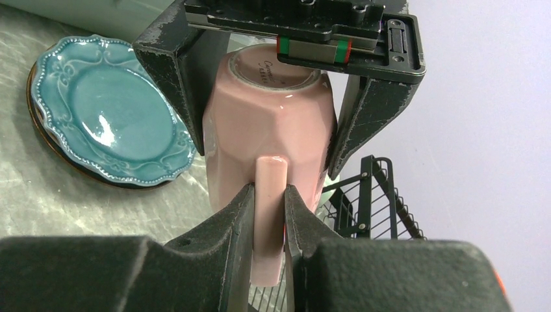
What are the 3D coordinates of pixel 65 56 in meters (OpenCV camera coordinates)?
(-0.244, -0.111, 0.316)

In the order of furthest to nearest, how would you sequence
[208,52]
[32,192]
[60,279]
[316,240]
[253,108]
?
1. [32,192]
2. [208,52]
3. [253,108]
4. [316,240]
5. [60,279]

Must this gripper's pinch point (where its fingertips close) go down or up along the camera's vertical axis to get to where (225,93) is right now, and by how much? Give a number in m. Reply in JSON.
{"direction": "up", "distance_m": 0.047}

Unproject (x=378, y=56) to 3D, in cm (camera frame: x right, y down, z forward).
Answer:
(4.1, -4.1, 11.6)

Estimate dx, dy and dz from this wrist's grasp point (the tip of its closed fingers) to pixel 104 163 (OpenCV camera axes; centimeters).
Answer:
(-18.8, -0.9, 15.9)

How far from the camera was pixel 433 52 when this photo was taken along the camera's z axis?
0.66 metres

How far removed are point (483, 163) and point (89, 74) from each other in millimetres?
753

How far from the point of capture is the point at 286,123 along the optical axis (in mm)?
126

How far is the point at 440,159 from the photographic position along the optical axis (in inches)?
26.29

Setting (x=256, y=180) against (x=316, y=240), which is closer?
(x=316, y=240)

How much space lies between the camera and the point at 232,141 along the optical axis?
137mm

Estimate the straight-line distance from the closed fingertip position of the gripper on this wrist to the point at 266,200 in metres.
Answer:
0.01

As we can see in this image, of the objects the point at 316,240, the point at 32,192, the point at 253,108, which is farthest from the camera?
the point at 32,192

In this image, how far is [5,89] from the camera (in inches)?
11.70

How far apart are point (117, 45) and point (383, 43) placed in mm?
376

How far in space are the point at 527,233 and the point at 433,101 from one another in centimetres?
34.2

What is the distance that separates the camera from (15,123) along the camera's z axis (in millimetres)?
293

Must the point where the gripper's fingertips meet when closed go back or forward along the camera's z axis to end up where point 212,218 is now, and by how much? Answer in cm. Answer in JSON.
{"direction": "back", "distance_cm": 5.4}

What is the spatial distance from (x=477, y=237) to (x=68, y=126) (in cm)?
78.5

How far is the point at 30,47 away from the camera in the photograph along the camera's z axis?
12.98 inches

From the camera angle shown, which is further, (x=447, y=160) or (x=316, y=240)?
(x=447, y=160)

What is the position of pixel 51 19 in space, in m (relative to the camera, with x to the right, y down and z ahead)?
(-0.292, -0.172, 0.355)

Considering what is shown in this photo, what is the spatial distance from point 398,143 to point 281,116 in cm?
66.0

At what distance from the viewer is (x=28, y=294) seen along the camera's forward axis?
0.03 metres

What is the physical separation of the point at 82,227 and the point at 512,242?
31.02 inches

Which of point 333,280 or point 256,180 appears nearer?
point 333,280

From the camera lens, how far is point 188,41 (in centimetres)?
13.4
